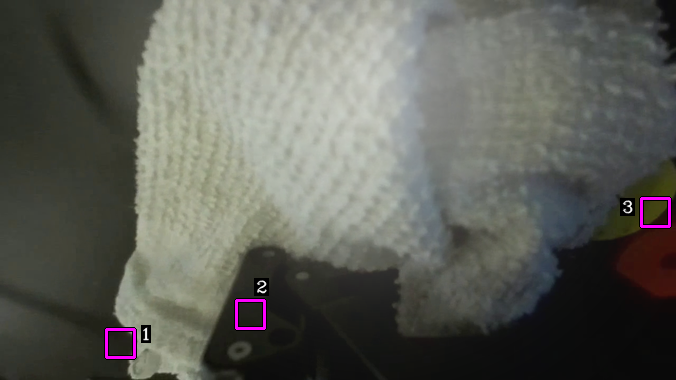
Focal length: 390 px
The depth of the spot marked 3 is 113 mm.
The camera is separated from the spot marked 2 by 96 mm.
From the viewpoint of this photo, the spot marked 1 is 226 mm away.
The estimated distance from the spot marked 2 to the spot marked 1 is 178 mm.
